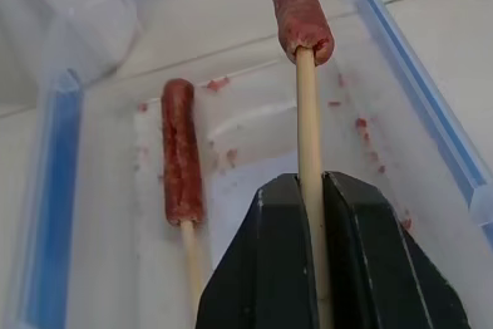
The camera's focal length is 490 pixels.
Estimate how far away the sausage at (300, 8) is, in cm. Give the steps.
True span ≈ 1.3 cm
Endpoints: (276, 17), (318, 2)
Span in pixels = sqrt((318 - 276)^2 + (17 - 2)^2) = 45 px
Distance from the camera = focal length * true span / span in pixels = 490 * 1.3 / 45 = 14.2 cm
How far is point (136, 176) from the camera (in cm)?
24.6
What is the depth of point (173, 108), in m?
0.255
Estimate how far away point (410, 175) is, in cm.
20.4
